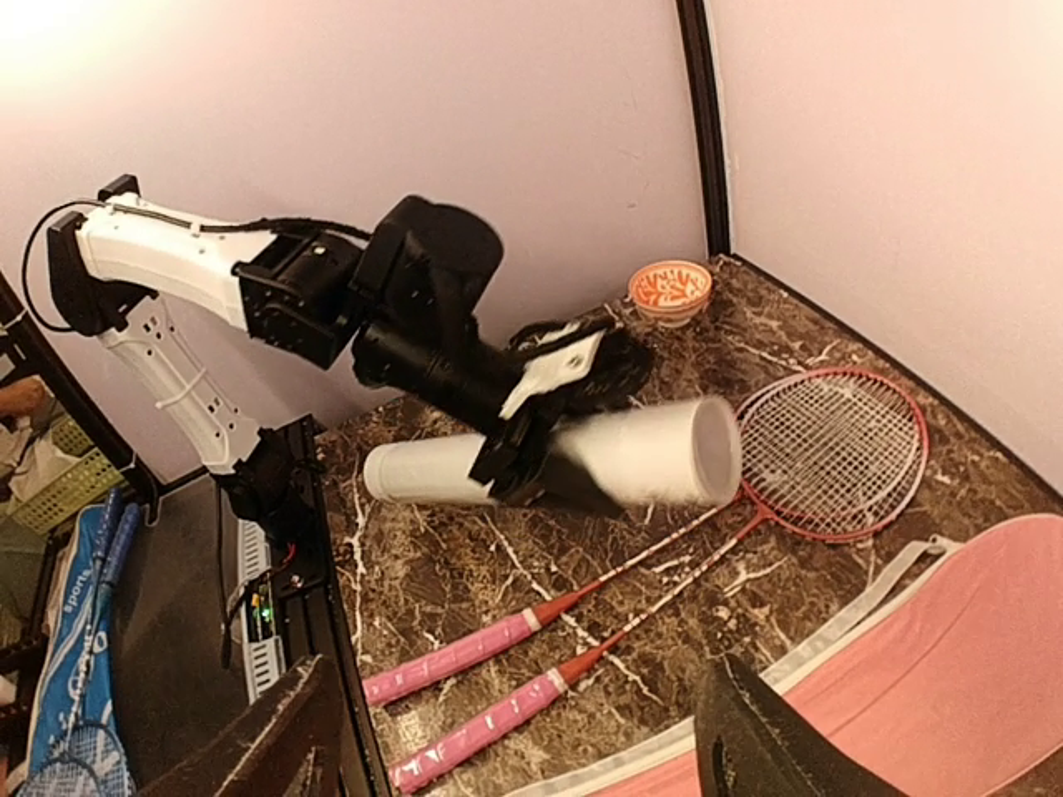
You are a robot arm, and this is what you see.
Question: Which sits in front relative to the camera, the tube or the small red-patterned round cap?
Answer: The tube, I think.

Question: Set the gripper width for the small red-patterned round cap: how wide is it?
Answer: Around 4.5 in across.

